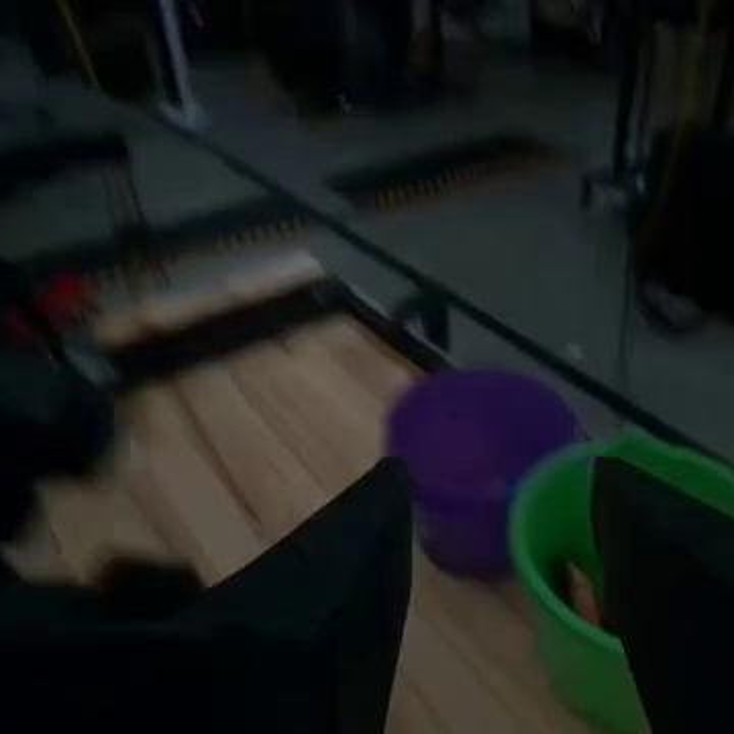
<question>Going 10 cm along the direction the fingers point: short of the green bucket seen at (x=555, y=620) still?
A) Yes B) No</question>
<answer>A</answer>
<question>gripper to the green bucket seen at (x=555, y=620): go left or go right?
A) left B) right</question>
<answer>B</answer>
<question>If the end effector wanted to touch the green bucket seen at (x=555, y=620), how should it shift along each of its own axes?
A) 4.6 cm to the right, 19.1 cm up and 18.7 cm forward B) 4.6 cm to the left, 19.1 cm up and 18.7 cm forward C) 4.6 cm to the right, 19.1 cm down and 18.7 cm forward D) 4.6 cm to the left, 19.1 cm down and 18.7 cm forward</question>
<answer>C</answer>
